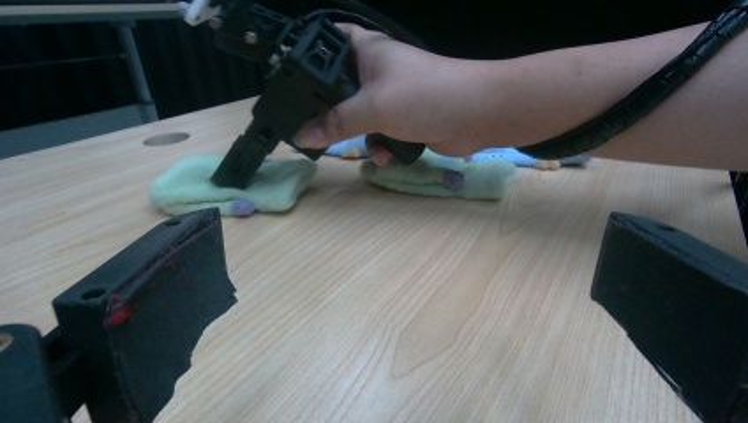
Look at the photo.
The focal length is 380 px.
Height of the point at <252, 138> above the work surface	6.1 cm.
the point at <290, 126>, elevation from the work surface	6.8 cm.
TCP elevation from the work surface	7.3 cm.
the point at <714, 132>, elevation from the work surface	7.3 cm.
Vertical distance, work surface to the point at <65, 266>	0.0 cm.
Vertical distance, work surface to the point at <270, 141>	5.9 cm.
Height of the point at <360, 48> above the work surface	10.9 cm.
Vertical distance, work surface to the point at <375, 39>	11.4 cm.
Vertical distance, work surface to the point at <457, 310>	0.0 cm.
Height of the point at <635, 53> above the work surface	10.9 cm.
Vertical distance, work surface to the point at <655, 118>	7.9 cm.
